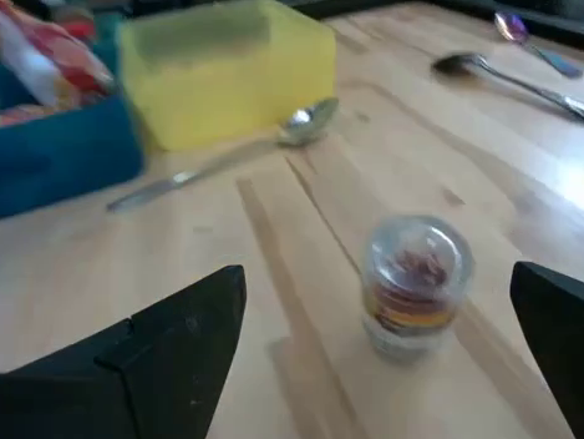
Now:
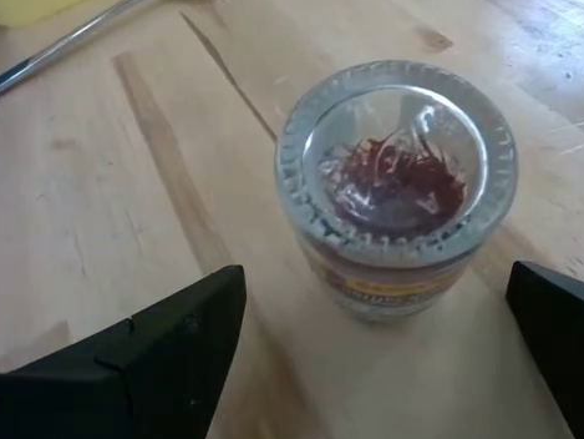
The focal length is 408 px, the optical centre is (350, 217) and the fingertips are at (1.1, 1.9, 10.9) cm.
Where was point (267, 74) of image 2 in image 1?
[339, 205]
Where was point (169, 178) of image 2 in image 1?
[270, 260]
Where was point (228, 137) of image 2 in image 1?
[311, 240]
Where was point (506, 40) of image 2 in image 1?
[499, 206]
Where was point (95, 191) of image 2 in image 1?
[221, 261]
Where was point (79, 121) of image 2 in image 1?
[211, 217]
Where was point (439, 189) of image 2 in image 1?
[436, 275]
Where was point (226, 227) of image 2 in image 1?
[305, 295]
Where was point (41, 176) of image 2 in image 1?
[186, 247]
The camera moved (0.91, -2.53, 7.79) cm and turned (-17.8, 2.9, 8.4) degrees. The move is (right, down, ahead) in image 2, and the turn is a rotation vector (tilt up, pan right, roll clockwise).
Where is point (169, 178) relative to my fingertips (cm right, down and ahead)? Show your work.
In image 1: (270, 260)
Lens distortion: small
Without the rotation = (270, 260) rotated by (17.8, -2.9, -8.4) degrees = (245, 145)
Disparity in x = 245 - 169 = 76 px
Pixels from centre = 245 - 350 = -105 px
Depth = (focal length · move right - pixels from centre · move ahead) / disparity = (408 · 0.91 - (-105) · 7.79) / 76 = (371.28 - (-817.95)) / 76 = 1189.23 / 76 = 15.6 cm
Right of the camera = (x - centre x) · depth / focal length = (169 - 350) · 15.6 / 408 = -6.9 cm
Down from the camera = (y - centre y) · depth / focal length = (178 - 217) · 15.6 / 408 = -1.5 cm
From the fingertips = (right, down, depth) - fingertips = (-6.9, -1.5, 15.6) - (1.1, 1.9, 10.9) = (-8.0, -3.4, 4.7) cm
Between the fingers? no
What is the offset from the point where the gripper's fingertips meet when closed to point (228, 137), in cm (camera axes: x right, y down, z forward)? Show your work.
In image 1: (311, 240)
Lens distortion: small
Without the rotation = (311, 240) rotated by (17.8, -2.9, -8.4) degrees = (283, 118)
Disparity in x = 283 - 228 = 55 px
Pixels from centre = 283 - 350 = -67 px
Depth = (focal length · move right - pixels from centre · move ahead) / disparity = (408 · 0.91 - (-67) · 7.79) / 55 = (371.28 - (-521.93)) / 55 = 893.21 / 55 = 16.2 cm
Right of the camera = (x - centre x) · depth / focal length = (228 - 350) · 16.2 / 408 = -4.8 cm
Down from the camera = (y - centre y) · depth / focal length = (137 - 217) · 16.2 / 408 = -3.2 cm
From the fingertips = (right, down, depth) - fingertips = (-4.8, -3.2, 16.2) - (1.1, 1.9, 10.9) = (-5.9, -5.1, 5.3) cm
Between the fingers? no
